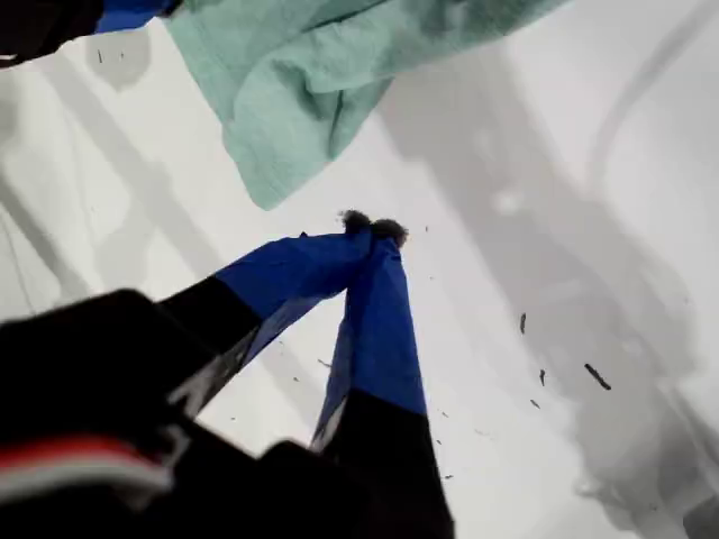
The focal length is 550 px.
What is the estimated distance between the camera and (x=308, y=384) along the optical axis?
0.354 meters

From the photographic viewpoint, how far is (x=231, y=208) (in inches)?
12.71

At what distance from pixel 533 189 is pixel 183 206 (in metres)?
0.210

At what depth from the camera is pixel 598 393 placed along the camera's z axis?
10.25 inches

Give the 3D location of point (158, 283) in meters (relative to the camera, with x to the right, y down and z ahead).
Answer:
(-0.136, 0.010, 0.384)

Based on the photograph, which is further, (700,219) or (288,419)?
(288,419)

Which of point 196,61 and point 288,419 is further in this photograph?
point 288,419

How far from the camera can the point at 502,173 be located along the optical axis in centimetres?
23.9

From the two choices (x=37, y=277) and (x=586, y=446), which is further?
(x=37, y=277)

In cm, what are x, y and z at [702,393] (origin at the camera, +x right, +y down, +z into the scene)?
(14.9, 5.3, 23.8)

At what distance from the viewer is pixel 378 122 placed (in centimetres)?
25.7

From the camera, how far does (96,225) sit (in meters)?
0.390

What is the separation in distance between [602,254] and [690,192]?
1.56 inches

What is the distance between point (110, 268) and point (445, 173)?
0.270 meters

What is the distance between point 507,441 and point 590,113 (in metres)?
0.174

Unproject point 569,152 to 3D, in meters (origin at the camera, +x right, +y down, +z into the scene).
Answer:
(0.086, -0.047, 0.223)

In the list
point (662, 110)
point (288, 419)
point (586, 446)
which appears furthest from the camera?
point (288, 419)

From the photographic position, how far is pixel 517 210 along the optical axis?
24.2 cm

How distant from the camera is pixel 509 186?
0.240 m

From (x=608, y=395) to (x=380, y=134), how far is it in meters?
0.162

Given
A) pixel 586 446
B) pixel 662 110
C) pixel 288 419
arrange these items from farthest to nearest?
pixel 288 419 → pixel 586 446 → pixel 662 110

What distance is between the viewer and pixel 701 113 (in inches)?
7.78

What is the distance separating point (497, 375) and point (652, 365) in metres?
0.070
